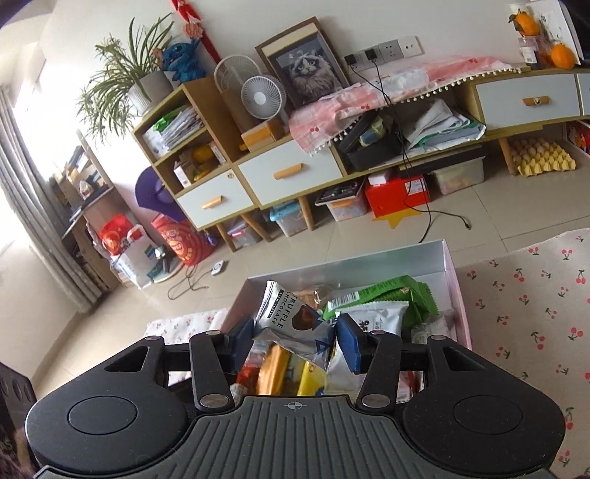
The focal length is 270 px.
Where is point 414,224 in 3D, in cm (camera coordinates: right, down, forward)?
(39.5, -9.8, 86.0)

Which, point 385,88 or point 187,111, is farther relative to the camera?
point 187,111

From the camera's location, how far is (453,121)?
0.715 m

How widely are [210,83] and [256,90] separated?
9.09 inches

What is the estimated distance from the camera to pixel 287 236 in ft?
3.972

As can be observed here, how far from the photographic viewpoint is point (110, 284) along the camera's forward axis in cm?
201.8

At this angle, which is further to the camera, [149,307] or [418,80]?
[149,307]

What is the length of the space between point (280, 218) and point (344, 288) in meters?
0.865

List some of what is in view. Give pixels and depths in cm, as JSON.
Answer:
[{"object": "silver truffle-chocolate packet", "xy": [291, 324], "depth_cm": 12.6}, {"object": "green bag", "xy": [401, 295], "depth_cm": 21.5}, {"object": "low cabinet", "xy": [291, 173], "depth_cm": 96.2}, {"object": "white packet", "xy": [379, 321], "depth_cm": 19.8}]

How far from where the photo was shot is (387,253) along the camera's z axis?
10.83 inches

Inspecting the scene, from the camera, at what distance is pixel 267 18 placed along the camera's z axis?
0.812 meters

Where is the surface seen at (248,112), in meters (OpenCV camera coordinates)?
(-0.189, -0.565, 0.986)

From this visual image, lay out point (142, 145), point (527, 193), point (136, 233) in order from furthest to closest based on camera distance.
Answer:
point (136, 233), point (142, 145), point (527, 193)

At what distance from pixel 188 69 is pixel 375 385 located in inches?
51.04

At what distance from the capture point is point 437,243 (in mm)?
251

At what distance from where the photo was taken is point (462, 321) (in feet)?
0.577

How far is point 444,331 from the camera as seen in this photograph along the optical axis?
7.44 inches

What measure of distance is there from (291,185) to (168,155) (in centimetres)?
56.3
